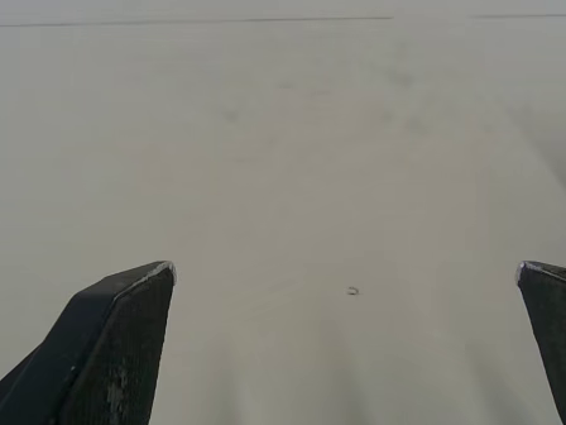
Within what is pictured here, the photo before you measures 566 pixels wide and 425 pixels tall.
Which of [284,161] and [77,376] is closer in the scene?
[77,376]

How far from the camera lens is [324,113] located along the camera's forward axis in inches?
9.55

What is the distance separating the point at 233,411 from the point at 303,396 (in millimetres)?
22

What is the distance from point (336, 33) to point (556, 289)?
239 millimetres

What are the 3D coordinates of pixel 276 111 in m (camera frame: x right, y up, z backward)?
(-0.003, 0.048, -0.242)

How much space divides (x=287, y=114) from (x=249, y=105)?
20 millimetres

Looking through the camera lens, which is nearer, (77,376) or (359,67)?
(77,376)

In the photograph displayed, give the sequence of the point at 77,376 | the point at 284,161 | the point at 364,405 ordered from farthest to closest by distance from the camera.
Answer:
the point at 284,161, the point at 364,405, the point at 77,376

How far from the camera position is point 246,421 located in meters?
0.145

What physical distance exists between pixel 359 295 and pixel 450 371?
0.039 metres

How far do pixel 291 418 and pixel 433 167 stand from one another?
5.02 inches

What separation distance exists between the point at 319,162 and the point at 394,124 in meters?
0.047

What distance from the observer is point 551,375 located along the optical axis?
0.085m

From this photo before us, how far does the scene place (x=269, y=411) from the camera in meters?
0.148

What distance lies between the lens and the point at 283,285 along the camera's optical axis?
17.7 cm

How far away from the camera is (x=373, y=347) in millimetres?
163

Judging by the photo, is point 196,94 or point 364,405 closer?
point 364,405

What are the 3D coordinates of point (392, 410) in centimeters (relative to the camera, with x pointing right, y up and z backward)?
(3.4, -6.1, -14.9)

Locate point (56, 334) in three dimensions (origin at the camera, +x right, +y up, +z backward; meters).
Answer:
(-0.030, -0.016, -0.066)

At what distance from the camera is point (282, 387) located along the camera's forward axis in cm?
15.3

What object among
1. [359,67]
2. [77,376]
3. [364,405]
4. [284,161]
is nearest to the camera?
[77,376]

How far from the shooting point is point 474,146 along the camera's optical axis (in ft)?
0.757

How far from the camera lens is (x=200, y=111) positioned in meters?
0.241
